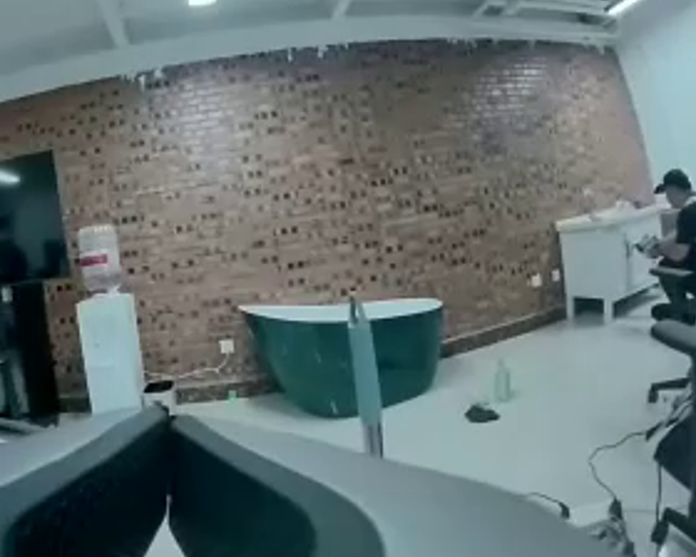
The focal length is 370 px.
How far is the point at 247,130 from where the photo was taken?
96.93 inches

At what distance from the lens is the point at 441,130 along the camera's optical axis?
3.006 meters

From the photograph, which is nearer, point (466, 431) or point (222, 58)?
point (466, 431)

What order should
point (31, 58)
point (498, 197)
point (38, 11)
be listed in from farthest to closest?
point (498, 197), point (31, 58), point (38, 11)

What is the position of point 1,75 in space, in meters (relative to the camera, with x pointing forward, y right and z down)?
(1.728, -2.463, -1.565)

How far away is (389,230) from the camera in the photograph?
2879 millimetres

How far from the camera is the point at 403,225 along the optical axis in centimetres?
292.0

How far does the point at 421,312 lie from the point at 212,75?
2096mm

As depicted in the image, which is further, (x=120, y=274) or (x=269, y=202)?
(x=269, y=202)

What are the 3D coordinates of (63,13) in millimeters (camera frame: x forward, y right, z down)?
(1679, -1776, -1876)

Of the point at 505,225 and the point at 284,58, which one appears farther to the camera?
the point at 505,225

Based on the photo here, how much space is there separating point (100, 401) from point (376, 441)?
219.1cm

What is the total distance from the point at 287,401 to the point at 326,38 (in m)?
2.630

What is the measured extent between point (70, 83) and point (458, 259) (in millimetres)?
3230

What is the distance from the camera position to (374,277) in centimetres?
285.8

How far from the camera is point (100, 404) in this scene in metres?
1.892

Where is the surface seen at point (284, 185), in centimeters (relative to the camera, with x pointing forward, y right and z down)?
(257.9, -41.0, -64.2)

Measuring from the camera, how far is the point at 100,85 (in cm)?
205.4

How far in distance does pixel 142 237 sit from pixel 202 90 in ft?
3.787

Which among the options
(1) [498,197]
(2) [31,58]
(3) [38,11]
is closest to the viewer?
(3) [38,11]

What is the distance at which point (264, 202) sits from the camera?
2536mm

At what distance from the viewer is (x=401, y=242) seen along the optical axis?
2920 mm

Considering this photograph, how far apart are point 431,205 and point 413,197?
0.154 meters
